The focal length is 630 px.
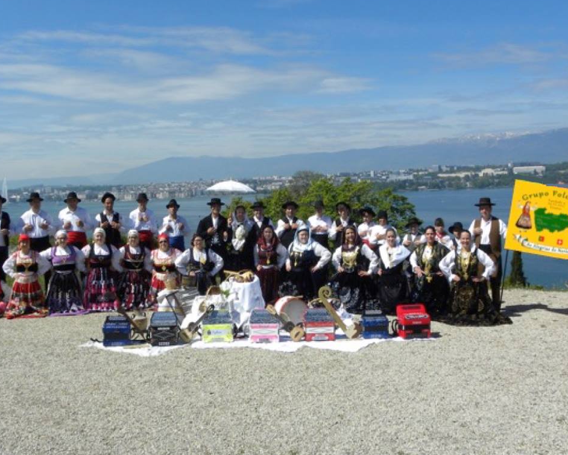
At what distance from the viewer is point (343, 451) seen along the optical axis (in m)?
4.41

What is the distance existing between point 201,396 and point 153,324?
6.23 feet

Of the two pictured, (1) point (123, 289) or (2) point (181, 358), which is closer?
(2) point (181, 358)

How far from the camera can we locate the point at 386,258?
348 inches

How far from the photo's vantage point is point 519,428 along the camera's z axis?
4738mm

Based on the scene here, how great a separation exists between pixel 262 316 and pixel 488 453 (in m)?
3.64

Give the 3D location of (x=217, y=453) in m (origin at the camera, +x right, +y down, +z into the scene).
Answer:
(-0.47, 1.58, 4.40)

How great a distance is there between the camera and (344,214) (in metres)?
9.52

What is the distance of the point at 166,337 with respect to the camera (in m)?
7.31

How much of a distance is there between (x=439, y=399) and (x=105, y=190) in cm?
678

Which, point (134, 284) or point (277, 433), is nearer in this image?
point (277, 433)

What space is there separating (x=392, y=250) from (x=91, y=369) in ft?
14.3

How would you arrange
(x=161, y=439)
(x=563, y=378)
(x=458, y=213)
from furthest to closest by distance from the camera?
(x=458, y=213) → (x=563, y=378) → (x=161, y=439)

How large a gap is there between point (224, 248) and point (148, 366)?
327cm

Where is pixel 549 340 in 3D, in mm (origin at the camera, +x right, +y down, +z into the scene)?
(3074, 1309, 7274)

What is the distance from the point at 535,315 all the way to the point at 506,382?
321 centimetres

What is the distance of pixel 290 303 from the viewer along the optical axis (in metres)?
7.88

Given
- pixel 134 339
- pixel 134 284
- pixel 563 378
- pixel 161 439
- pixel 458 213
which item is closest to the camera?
pixel 161 439

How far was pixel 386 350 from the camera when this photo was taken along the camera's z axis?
6982mm

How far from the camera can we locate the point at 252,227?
967 centimetres

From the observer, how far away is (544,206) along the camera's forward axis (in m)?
8.25

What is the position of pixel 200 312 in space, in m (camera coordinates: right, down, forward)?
(-1.05, 1.08, 7.92)

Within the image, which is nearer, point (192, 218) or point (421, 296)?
point (421, 296)
